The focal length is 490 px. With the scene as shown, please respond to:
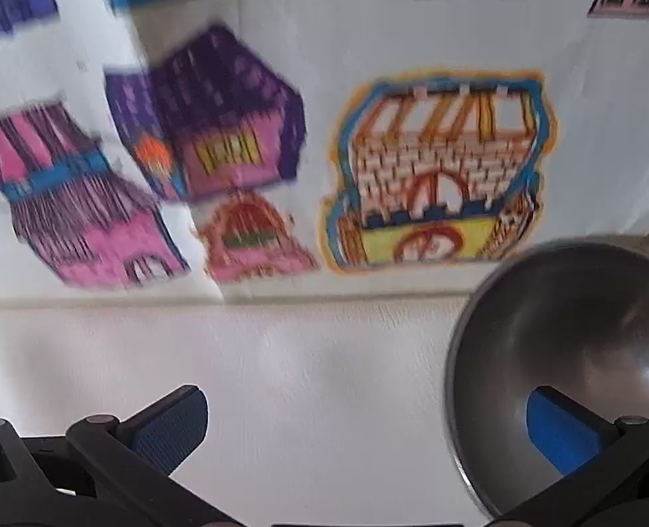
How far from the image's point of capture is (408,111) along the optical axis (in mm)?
146

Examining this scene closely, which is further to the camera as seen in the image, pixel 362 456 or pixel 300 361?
pixel 300 361

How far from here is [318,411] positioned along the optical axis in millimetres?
201

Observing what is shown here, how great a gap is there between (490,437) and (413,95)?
0.112m

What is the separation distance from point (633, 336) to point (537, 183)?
0.072 meters

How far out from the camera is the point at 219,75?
13.3cm

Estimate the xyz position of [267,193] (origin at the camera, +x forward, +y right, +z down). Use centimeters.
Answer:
(17.6, -2.0, -2.5)

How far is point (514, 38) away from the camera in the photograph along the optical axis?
12.1 cm

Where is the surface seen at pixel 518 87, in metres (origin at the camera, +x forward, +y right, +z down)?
(0.136, 0.058, -0.054)

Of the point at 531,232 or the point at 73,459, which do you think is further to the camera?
the point at 531,232

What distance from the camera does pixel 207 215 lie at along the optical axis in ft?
0.603

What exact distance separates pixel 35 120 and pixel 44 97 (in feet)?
0.039

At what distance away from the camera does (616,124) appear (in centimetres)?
14.4

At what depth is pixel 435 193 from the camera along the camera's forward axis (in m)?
0.175

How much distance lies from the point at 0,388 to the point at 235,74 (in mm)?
201

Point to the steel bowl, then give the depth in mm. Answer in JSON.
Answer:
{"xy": [627, 345], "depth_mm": 166}

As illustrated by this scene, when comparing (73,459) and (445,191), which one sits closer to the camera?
(73,459)

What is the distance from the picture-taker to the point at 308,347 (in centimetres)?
21.6
